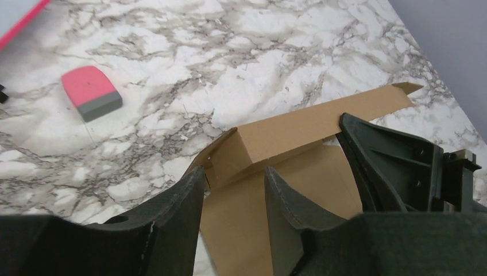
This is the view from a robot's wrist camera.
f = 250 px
To shove the pink eraser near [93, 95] toward the middle of the image, which side of it do you press on, right or left?
=> Left
Which side edge of the frame is the pink eraser farthest from: right or left?
=> Right
